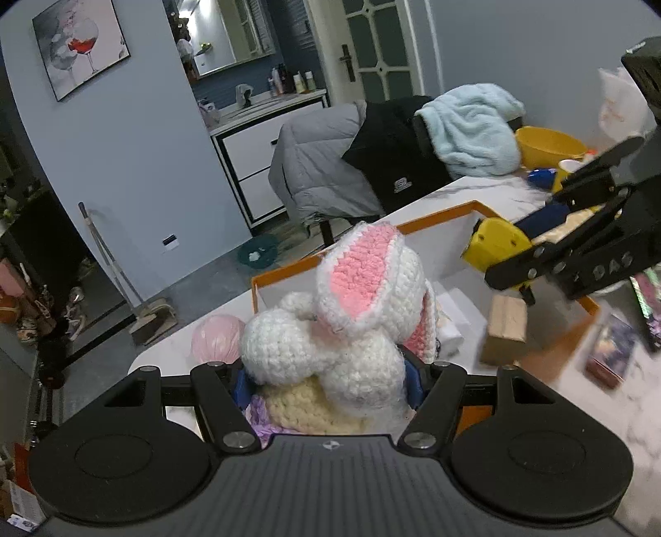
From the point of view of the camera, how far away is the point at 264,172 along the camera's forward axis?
1.792 meters

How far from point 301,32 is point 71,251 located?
2.919 metres

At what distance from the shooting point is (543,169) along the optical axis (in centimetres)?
51.8

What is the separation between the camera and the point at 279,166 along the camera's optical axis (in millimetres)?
922

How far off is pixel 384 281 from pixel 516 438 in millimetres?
76

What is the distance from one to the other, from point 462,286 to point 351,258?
0.332 meters

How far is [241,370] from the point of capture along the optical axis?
108 mm

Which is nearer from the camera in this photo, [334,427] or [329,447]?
[329,447]

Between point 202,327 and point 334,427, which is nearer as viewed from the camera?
point 334,427

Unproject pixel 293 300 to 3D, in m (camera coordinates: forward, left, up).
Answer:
(0.115, 0.013, -0.009)

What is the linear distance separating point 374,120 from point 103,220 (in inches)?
57.61

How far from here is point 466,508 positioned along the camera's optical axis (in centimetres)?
3.8

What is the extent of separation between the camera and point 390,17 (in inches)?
41.30

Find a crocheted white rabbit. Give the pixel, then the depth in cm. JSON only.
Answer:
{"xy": [351, 331], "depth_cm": 10.3}

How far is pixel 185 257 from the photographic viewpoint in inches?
68.17

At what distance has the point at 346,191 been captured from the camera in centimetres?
89.3

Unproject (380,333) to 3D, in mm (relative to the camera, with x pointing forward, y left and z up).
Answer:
(112, -19, -21)

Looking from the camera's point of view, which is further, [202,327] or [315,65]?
[315,65]
